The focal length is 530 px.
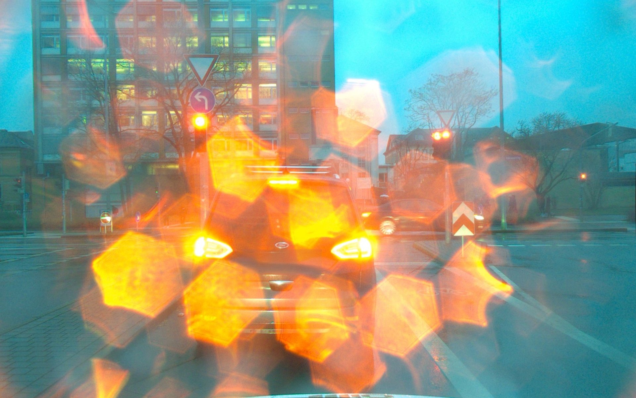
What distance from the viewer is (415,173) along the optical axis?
1261cm

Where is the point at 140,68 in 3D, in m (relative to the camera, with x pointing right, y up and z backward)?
(-4.12, 2.73, -12.06)

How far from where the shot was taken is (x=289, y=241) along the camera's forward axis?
15.5 ft

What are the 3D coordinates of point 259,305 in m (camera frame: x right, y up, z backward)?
(-0.55, -0.90, -4.59)

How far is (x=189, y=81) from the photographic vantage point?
40.7 ft

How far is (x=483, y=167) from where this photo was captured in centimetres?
1238

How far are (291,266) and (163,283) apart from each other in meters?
4.69

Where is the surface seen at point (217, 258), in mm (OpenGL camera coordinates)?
(-960, -536, -4842)

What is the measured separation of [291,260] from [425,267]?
329 inches

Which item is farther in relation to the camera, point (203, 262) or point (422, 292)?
point (422, 292)

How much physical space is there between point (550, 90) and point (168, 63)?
340 inches

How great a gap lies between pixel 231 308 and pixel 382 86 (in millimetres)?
11967

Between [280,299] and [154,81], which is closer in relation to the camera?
[280,299]

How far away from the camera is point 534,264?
12.0 meters

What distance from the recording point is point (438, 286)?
12.4m

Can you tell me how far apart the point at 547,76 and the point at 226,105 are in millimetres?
7273

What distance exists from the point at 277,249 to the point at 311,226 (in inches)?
14.2

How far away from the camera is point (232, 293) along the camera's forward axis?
15.2ft

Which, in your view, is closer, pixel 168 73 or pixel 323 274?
pixel 323 274

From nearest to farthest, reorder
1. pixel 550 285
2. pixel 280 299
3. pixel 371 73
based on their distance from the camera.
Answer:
pixel 280 299
pixel 550 285
pixel 371 73

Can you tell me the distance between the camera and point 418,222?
12.6 m

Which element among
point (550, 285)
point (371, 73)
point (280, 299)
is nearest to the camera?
point (280, 299)

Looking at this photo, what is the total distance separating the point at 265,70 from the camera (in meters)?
12.8
